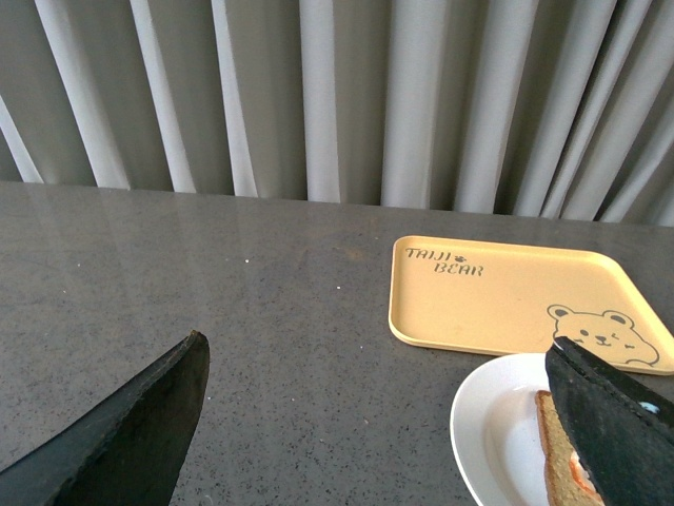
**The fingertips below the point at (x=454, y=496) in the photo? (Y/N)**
N.

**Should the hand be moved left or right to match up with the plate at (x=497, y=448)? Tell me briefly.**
Looks like right.

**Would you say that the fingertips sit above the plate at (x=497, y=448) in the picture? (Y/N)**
Y.

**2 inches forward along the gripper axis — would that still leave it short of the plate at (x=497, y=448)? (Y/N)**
Y

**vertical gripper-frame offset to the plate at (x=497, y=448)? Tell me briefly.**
Should be 9.2 inches down.

